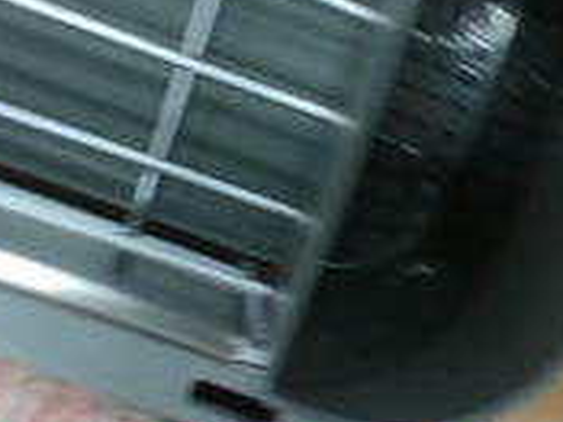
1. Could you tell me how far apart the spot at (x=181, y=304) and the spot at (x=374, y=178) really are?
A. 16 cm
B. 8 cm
B.
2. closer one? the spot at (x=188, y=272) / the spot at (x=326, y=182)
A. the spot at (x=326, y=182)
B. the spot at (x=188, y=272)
A.
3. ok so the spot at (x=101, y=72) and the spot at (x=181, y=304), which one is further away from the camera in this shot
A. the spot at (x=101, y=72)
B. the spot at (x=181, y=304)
A.
